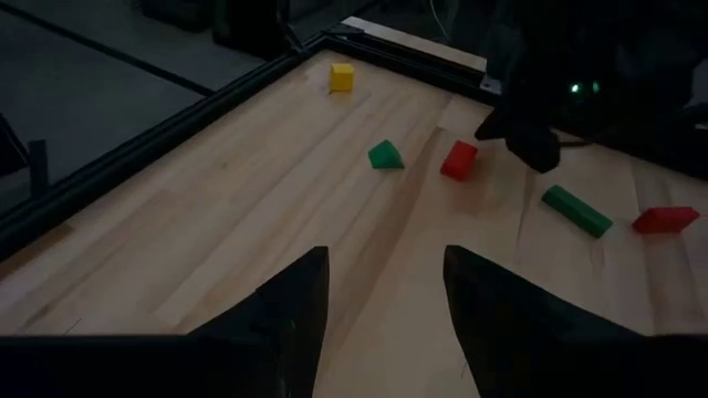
Of the surface at <77, 284> and the surface at <355, 75>, the one nearer the lens is the surface at <77, 284>.
The 3D distance between the surface at <31, 56> and the surface at <506, 80> comes to 269.6 centimetres.
From the surface at <112, 117> to the surface at <394, 313> it is 197.3 centimetres.
In this image, the depth of the surface at <112, 117> is roughly 175.3 centimetres.
The segment joining the surface at <367, 346> and the surface at <77, 284> has a length of 23.7 centimetres.
